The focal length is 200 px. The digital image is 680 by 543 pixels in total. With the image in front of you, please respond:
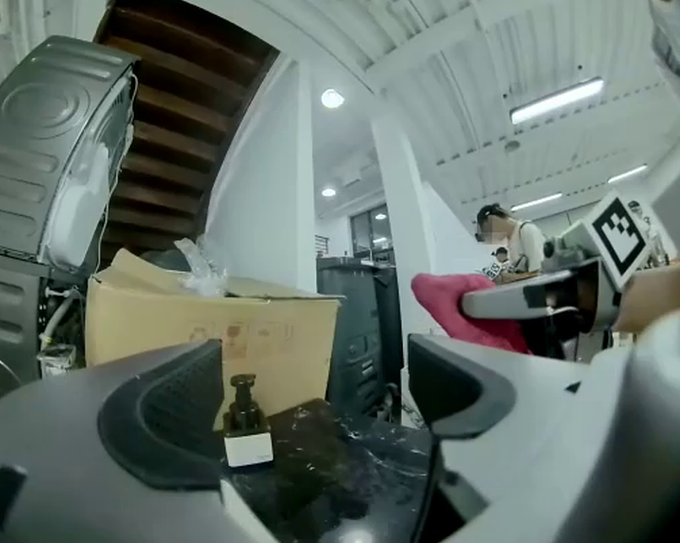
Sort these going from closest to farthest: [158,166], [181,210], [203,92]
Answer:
1. [203,92]
2. [158,166]
3. [181,210]

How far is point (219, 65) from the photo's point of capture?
33.71 inches

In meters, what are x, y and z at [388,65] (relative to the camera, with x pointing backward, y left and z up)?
(-1.125, -0.436, 1.605)

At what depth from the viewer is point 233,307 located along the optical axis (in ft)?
1.109

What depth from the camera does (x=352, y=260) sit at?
3.593 ft

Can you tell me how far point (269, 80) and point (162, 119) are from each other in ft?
2.935

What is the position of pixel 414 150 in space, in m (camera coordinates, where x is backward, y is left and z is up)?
(-2.345, -1.017, 1.563)

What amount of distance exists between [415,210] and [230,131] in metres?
1.560

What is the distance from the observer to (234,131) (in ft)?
4.210

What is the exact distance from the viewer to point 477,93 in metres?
1.460

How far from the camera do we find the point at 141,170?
1052mm

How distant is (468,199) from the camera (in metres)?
3.979

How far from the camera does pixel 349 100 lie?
135.2 cm

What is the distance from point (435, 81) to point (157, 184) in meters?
2.795

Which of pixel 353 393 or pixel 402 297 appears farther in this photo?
pixel 402 297

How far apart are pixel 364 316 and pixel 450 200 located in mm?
3613

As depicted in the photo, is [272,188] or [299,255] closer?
[299,255]

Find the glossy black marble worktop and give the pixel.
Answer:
(314, 485)
